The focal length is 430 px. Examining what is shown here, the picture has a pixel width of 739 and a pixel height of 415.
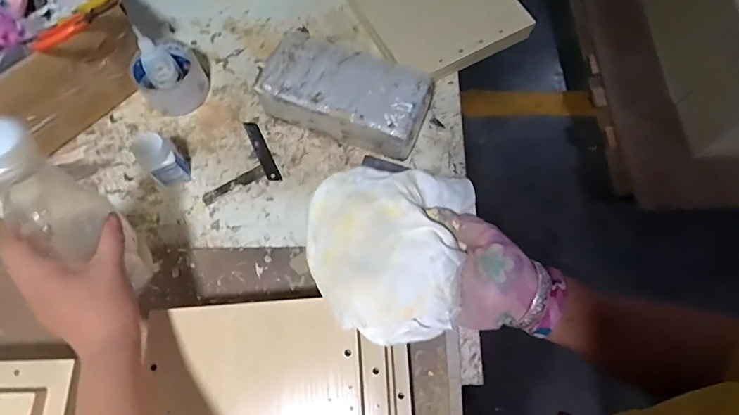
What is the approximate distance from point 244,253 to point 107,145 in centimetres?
25.9

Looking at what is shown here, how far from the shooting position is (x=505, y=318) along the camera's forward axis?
0.370 metres

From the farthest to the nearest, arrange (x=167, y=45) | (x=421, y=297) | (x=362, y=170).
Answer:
(x=167, y=45) > (x=362, y=170) > (x=421, y=297)

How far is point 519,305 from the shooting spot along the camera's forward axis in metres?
0.369

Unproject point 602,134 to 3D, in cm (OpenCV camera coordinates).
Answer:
(80.9, -25.3, 150.1)

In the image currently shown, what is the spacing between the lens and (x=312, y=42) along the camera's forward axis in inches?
21.91

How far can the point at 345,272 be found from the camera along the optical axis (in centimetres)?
35.3

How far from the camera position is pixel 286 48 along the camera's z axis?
1.815 ft

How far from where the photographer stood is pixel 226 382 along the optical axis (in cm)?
38.9

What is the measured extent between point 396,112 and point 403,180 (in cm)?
17.0

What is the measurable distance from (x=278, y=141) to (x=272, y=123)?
2.9cm

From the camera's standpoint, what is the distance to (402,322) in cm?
34.8

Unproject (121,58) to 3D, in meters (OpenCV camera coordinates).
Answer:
(-0.323, -0.195, 0.562)

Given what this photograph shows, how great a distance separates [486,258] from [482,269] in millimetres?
11

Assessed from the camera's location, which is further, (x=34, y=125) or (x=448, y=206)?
(x=34, y=125)

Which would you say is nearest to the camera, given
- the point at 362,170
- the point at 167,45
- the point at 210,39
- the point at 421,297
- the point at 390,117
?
the point at 421,297

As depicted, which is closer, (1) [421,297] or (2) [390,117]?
(1) [421,297]

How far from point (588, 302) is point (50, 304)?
44.2 centimetres

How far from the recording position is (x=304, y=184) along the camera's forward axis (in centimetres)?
55.7

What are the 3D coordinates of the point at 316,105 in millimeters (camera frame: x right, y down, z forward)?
(-64, -123, 521)

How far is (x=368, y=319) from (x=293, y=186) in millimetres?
257

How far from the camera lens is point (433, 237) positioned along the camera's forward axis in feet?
1.129

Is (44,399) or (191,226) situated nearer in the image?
(44,399)
